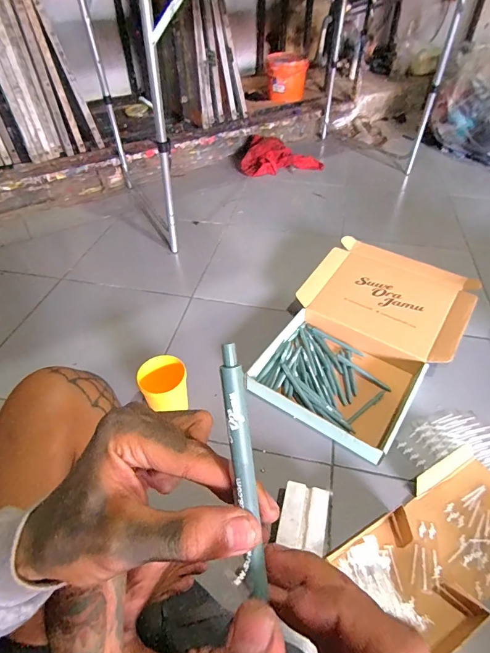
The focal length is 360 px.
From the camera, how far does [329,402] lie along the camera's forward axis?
0.75 m

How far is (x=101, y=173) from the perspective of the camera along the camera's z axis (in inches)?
53.08

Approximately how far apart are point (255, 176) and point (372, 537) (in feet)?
4.36

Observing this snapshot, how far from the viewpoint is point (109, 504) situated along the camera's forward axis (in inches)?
6.86

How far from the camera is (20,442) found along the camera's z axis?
0.35 m

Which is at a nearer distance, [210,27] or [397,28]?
[210,27]

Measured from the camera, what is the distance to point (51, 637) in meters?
0.34

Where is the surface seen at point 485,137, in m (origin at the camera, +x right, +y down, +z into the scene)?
(0.946, -0.743, 1.411)

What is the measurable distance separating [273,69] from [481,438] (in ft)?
5.62

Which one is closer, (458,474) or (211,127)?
(458,474)

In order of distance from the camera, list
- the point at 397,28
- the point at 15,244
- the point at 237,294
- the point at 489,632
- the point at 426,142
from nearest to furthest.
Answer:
the point at 489,632, the point at 237,294, the point at 15,244, the point at 426,142, the point at 397,28

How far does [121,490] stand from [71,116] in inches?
60.04

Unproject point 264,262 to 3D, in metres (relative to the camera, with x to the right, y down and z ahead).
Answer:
(0.058, -0.193, 1.075)

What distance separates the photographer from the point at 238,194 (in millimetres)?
1380

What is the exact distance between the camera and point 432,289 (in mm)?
878

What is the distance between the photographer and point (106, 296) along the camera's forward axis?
100.3 cm

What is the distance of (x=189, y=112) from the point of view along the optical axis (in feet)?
4.92

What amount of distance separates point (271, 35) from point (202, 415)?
8.039 ft

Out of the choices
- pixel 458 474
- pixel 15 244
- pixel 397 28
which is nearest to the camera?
pixel 458 474

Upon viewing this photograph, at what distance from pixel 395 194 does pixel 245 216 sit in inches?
25.35

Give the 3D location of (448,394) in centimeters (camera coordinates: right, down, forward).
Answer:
(43.4, 14.5, 76.7)

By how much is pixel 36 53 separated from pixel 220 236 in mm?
810

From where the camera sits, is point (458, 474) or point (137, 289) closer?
point (458, 474)
